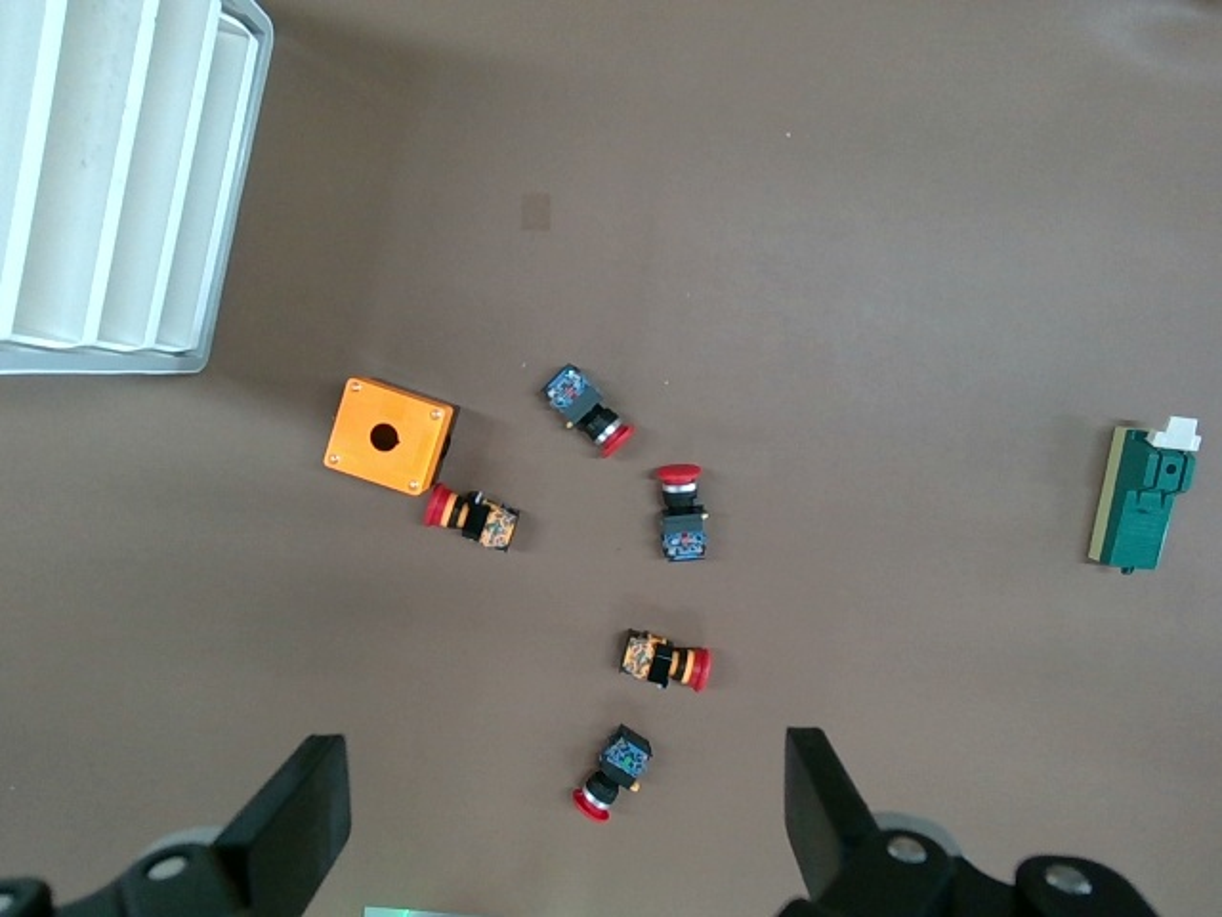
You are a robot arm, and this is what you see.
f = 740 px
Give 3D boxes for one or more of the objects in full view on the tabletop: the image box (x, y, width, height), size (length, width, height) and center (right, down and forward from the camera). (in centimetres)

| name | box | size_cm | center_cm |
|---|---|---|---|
| small toy figure | [424, 483, 95, 69] | [7.3, 3.7, 3.2] | [-11.3, 4.6, 61.9] |
| small toy figure | [655, 464, 53, 98] | [7.9, 3.7, 2.5] | [5.9, 4.5, 62.6] |
| small toy figure | [621, 630, 91, 62] | [7.5, 3.9, 2.5] | [4.7, 17.4, 64.1] |
| small toy figure | [571, 724, 82, 97] | [7.9, 4.2, 3.1] | [0.3, 27.8, 64.9] |

